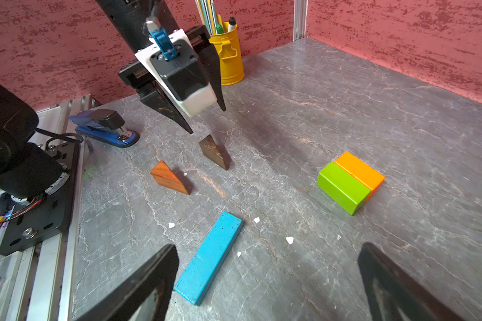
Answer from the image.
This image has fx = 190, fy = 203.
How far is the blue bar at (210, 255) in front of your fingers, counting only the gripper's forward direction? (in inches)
3.0 in
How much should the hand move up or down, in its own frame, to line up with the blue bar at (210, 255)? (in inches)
down by 4.2 in
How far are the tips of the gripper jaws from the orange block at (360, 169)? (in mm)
209 mm
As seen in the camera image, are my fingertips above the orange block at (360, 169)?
no
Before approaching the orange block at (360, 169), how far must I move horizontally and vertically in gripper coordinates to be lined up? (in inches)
right by 5.0 in, down by 1.9 in
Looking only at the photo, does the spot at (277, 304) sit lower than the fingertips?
yes
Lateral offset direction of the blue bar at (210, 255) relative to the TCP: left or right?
left
